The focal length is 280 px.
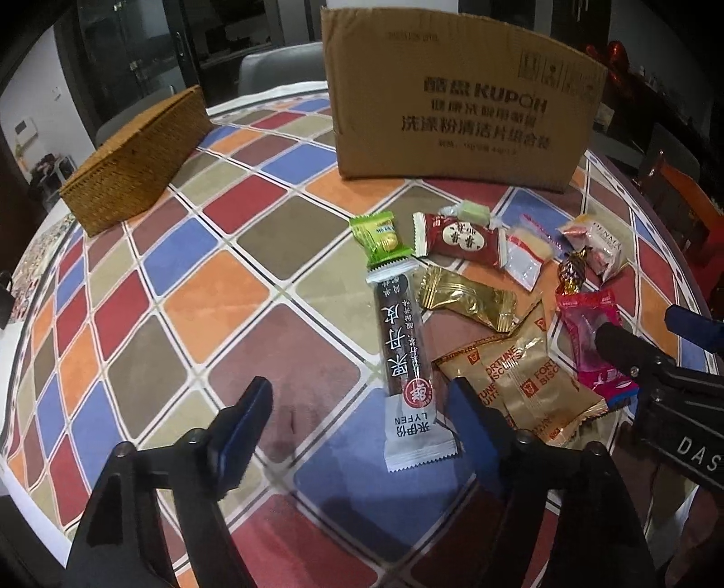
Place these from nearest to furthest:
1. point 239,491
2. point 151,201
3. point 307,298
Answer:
1. point 239,491
2. point 307,298
3. point 151,201

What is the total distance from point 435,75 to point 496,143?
0.08m

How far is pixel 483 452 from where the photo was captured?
0.239 feet

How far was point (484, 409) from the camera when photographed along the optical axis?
0.282ft

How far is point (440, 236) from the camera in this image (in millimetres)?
166

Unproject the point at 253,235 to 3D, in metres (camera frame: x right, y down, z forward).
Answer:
(-0.082, -0.056, 0.201)

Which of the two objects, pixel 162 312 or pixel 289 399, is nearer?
pixel 289 399

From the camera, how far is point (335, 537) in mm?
98

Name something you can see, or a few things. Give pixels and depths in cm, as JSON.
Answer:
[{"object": "long brown fruit-leather bar", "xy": [405, 348], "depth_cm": 12.8}]

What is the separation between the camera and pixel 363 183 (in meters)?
0.23

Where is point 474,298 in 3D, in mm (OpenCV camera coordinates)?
(67, -5, 151)

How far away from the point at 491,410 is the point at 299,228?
0.17 meters

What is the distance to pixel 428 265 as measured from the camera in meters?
0.17

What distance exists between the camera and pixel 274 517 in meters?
0.10

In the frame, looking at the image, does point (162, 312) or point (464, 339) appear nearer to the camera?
point (464, 339)

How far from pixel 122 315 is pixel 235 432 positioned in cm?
18.9

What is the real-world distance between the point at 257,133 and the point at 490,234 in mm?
340

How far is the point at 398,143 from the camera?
0.19 metres
